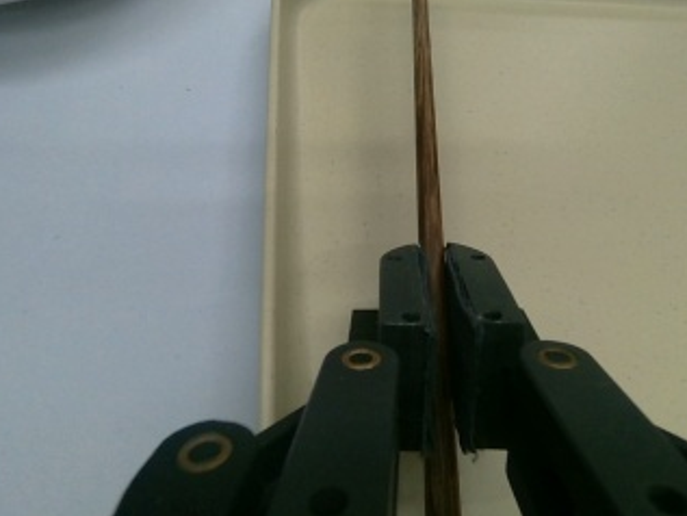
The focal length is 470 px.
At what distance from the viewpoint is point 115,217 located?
131 mm

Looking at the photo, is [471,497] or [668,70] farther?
[668,70]

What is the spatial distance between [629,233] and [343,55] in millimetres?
112

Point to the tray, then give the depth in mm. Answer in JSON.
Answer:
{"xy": [627, 161], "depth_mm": 148}

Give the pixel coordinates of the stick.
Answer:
(423, 129)

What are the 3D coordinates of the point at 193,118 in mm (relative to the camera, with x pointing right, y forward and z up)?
(-46, 151, 44)

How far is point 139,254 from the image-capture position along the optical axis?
0.125 meters

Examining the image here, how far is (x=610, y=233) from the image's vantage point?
0.435 ft

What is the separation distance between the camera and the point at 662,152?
0.494ft

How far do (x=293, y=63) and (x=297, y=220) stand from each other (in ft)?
0.209

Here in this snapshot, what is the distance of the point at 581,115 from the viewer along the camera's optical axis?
0.157m

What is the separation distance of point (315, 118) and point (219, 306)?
68 mm

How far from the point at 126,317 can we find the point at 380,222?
68 millimetres

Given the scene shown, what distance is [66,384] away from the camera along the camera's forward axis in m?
0.108

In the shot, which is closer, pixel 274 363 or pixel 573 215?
pixel 274 363

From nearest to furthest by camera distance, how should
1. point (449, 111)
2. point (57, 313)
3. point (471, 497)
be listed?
point (471, 497) → point (57, 313) → point (449, 111)

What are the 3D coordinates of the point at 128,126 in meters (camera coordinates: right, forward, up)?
(-0.064, 0.148, 0.040)

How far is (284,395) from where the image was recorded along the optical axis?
4.17 inches

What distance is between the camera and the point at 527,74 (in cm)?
16.7
